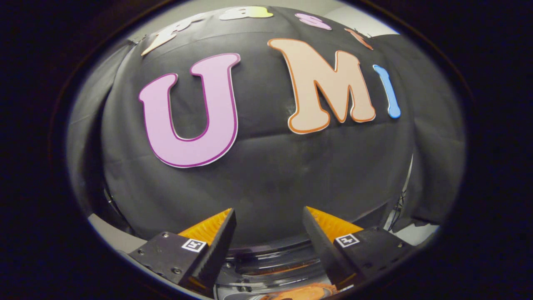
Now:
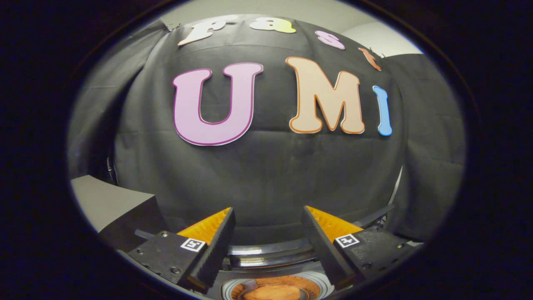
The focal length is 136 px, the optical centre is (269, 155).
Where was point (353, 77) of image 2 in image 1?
[351, 57]
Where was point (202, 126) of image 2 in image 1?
[180, 145]
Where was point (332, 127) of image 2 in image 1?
[341, 118]
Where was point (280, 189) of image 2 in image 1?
[290, 202]
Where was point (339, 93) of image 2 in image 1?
[342, 76]
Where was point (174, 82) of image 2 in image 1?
[140, 97]
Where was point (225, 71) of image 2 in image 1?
[192, 70]
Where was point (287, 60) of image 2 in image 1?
[270, 43]
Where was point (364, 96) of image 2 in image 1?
[368, 77]
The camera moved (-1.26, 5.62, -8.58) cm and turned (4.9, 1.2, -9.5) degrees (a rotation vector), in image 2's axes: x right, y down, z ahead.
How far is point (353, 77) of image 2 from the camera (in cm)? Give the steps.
Same point in image 1: (351, 57)
Lens distortion: too large to triangulate
Depth by eye ≈ 41.2 cm
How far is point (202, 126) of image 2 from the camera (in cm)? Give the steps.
Same point in image 1: (180, 145)
Lens distortion: too large to triangulate
Depth by eye ≈ 35.2 cm
